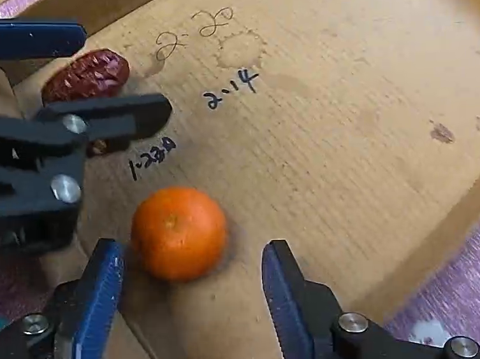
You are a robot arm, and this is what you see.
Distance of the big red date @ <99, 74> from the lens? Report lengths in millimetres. 171 millimetres from the camera.
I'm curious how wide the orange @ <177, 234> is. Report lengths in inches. Somewhere near 1.3 inches.
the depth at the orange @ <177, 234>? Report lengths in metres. Its depth is about 0.125 metres.
